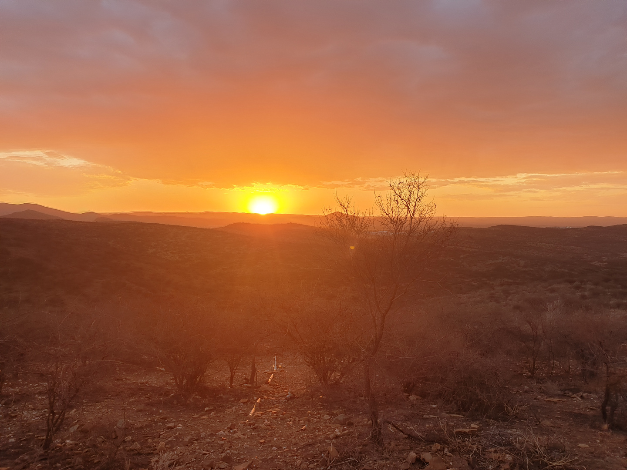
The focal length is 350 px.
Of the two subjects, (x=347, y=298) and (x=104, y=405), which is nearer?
(x=104, y=405)

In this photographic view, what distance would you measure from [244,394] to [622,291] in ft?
93.1

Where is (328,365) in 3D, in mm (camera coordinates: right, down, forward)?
(385, 3452, 9344)

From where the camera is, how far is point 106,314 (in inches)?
504

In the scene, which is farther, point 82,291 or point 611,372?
point 82,291

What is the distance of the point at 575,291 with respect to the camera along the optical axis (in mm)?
25875

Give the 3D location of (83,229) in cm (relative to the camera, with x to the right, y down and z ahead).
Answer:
(-2793, -66, 4306)

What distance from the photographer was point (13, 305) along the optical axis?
17719mm

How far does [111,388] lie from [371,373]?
6.95 m

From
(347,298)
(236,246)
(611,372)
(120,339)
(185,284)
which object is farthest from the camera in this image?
(236,246)

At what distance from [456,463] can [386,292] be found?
3.00 m

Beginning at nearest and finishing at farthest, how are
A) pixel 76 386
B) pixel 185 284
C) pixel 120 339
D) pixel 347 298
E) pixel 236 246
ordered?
pixel 76 386, pixel 120 339, pixel 347 298, pixel 185 284, pixel 236 246

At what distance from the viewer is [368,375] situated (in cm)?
653

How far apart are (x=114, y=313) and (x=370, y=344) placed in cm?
1072

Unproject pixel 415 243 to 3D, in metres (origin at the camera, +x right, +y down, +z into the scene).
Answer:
(1.93, 0.17, 6.70)

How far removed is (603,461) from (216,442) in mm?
6759

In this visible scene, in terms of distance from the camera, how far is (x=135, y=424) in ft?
24.6

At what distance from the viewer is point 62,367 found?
6.80m

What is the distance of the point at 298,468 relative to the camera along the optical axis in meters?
5.90

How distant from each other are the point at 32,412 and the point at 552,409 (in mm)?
11877

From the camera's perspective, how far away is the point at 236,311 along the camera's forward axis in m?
13.4

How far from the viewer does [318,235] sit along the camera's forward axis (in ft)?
26.5

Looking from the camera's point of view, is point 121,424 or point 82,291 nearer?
point 121,424
